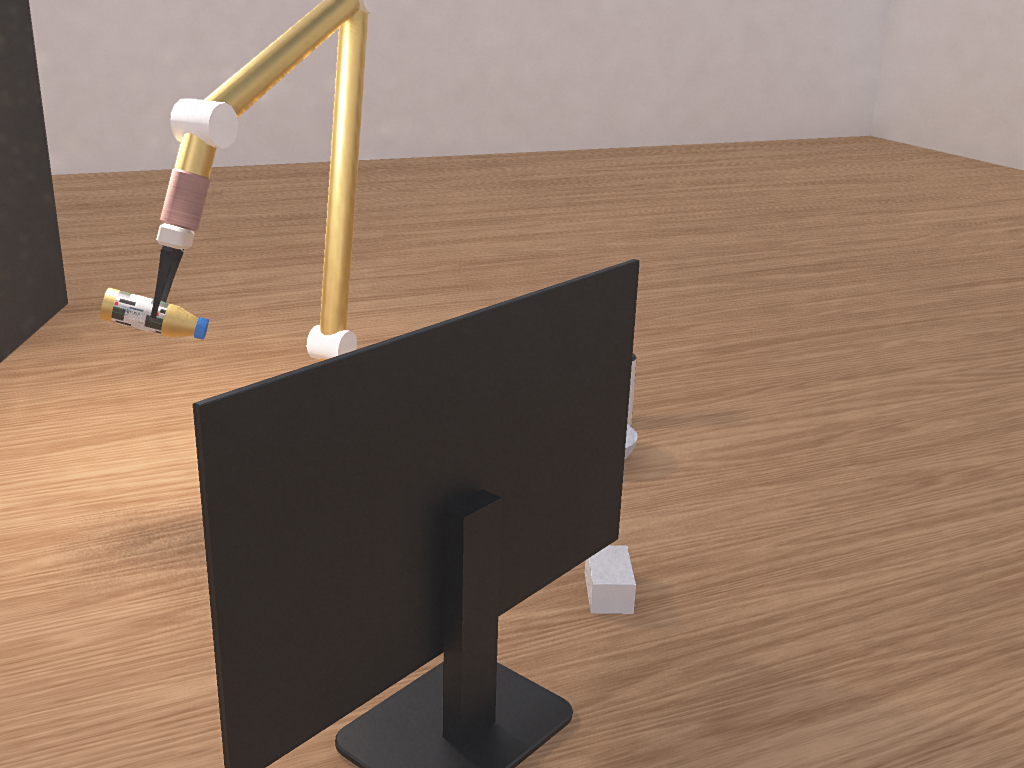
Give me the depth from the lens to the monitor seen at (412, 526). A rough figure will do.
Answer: Its depth is about 3 feet.
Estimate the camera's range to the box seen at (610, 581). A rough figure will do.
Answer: Approximately 4 feet.
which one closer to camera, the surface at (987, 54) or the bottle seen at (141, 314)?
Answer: The bottle seen at (141, 314) is the nearer one.
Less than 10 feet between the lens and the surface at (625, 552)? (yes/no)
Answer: yes
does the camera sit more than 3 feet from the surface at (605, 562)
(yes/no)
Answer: yes
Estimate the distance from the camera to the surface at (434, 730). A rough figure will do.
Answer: 4 feet, roughly.
